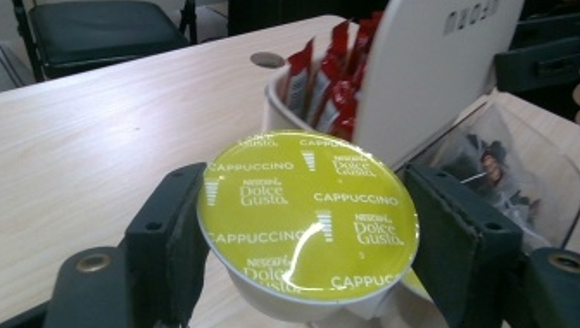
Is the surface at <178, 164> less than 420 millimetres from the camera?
yes
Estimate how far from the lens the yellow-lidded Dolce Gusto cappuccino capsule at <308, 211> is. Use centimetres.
about 8.4 centimetres
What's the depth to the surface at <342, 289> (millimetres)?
about 73 millimetres
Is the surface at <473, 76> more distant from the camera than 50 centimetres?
no
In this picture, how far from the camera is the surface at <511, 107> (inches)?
about 21.3 inches
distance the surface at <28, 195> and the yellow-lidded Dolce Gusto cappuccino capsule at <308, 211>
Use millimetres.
about 288 millimetres
